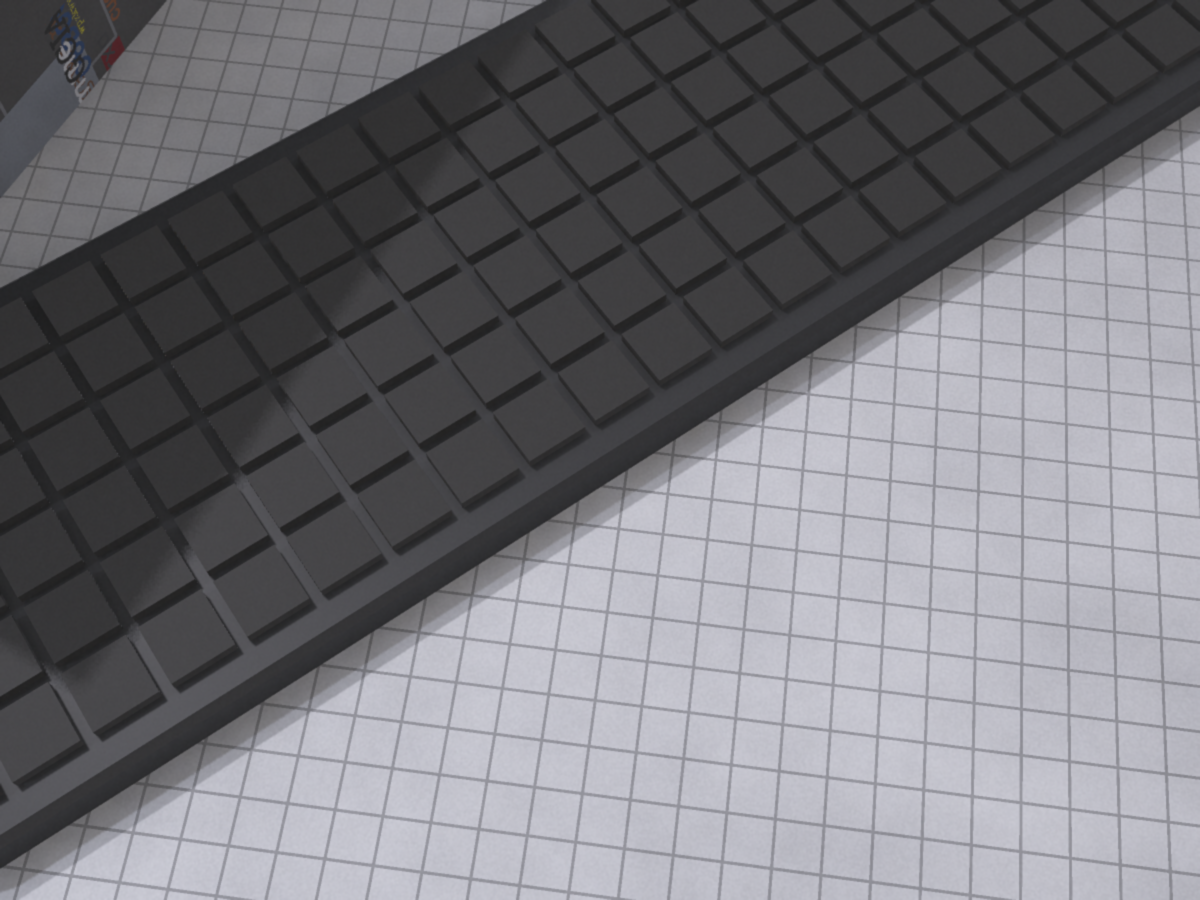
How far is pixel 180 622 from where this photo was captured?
329mm

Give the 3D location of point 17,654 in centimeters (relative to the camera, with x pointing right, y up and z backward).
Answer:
(-12.9, -4.5, -32.6)

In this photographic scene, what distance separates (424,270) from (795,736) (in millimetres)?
147

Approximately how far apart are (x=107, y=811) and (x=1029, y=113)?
0.29 meters

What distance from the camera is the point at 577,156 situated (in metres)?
0.39

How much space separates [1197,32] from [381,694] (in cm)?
28.4

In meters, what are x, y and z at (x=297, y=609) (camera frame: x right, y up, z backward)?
(-0.069, -0.036, -0.333)

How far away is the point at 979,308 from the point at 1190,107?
9.0 centimetres

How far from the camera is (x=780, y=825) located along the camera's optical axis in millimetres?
326

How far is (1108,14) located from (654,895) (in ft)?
0.88

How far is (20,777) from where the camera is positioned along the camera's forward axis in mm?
314

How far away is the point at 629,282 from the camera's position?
36.9 centimetres

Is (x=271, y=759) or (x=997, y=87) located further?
(x=997, y=87)

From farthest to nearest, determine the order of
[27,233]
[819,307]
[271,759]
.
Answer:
1. [27,233]
2. [819,307]
3. [271,759]

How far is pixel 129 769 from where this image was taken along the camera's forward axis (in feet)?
1.05

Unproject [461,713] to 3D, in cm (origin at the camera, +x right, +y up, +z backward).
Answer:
(-3.2, -6.1, -33.8)

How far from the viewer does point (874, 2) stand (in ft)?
1.35

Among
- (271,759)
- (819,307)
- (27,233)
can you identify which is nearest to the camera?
(271,759)

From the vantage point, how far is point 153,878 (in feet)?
1.05

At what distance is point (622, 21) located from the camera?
16.04 inches

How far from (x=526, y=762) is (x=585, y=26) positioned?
0.20 metres

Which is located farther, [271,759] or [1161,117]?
[1161,117]

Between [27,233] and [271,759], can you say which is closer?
[271,759]
